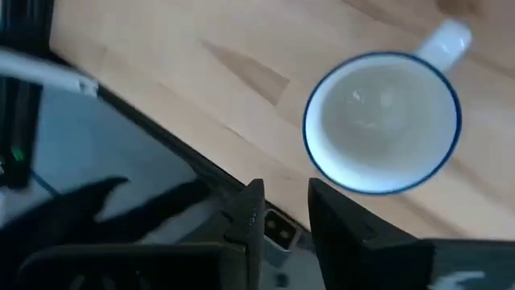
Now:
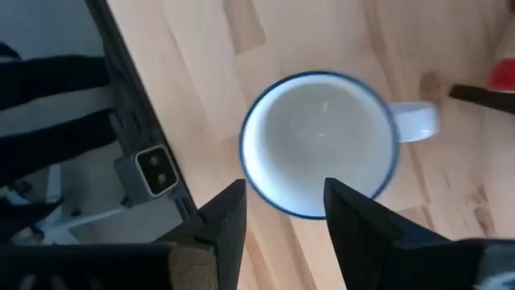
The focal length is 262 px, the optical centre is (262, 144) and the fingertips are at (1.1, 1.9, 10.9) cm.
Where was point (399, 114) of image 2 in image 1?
[428, 48]
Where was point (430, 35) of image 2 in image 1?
out of view
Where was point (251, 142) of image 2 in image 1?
[319, 153]
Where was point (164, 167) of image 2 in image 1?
[280, 224]
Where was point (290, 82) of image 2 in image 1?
[321, 90]
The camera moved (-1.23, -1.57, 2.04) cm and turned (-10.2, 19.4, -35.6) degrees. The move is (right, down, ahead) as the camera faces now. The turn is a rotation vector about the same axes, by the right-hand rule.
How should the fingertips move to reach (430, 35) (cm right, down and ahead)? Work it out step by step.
In image 1: out of view, so can't triangulate
Depth by eye: about 20.9 cm
Right of the camera: about 13.7 cm
Down from the camera: about -8.8 cm
From the fingertips = (right, down, depth) - fingertips = (13.7, -8.8, 20.9) - (1.1, 1.9, 10.9) = (12.6, -10.7, 10.0) cm
Is that point where the fingertips would close? no
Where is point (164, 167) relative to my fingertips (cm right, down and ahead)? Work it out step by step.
In image 1: (280, 224)
Lens distortion: small, but the shift is too small to rely on once the turn is undone
Depth by eye: about 25.6 cm
Right of the camera = (x - centre x) * depth / focal length = (164 - 262) * 25.6 / 262 = -9.6 cm
Down from the camera = (y - centre y) * depth / focal length = (167 - 144) * 25.6 / 262 = 2.2 cm
From the fingertips = (right, down, depth) - fingertips = (-9.6, 2.2, 25.6) - (1.1, 1.9, 10.9) = (-10.7, 0.3, 14.7) cm
Is that point where the fingertips would close? no
